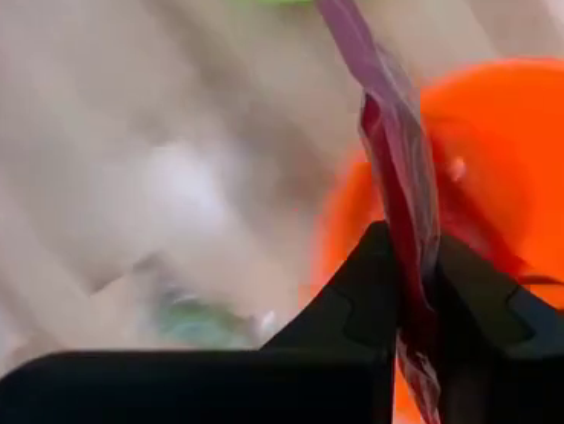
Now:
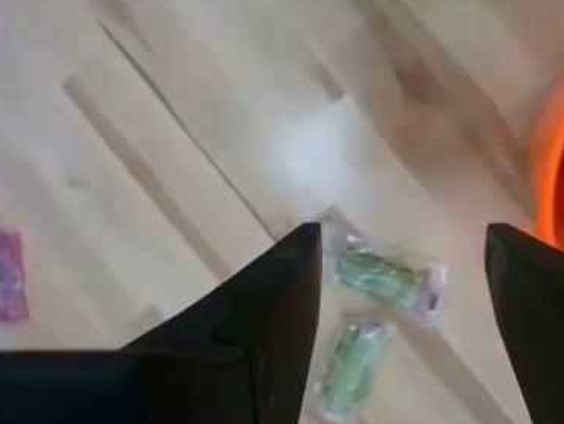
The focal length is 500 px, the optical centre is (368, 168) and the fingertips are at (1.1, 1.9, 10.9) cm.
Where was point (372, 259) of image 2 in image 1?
[195, 306]
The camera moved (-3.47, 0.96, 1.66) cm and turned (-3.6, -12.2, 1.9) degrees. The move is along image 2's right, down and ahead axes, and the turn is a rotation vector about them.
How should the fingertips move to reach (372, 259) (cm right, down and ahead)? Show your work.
Same point in image 1: (195, 306)
Lens distortion: small
Without the rotation = (195, 306) rotated by (3.6, 12.2, -1.9) degrees = (313, 271)
Disparity in x = 313 - 372 = -59 px
Pixels from centre = 313 - 368 = -55 px
Depth = (focal length * move right - pixels from centre * move ahead) / disparity = (500 * (-3.47) - (-55) * 1.66) / (-59) = (-1735 - (-91.3)) / (-59) = -1643.7 / (-59) = 27.9 cm
Right of the camera = (x - centre x) * depth / focal length = (372 - 368) * 27.9 / 500 = 0.2 cm
Down from the camera = (y - centre y) * depth / focal length = (259 - 168) * 27.9 / 500 = 5.1 cm
Offset = (right, down, depth) - fingertips = (0.2, 5.1, 27.9) - (1.1, 1.9, 10.9) = (-0.9, 3.2, 17.0) cm
Between the fingers? no
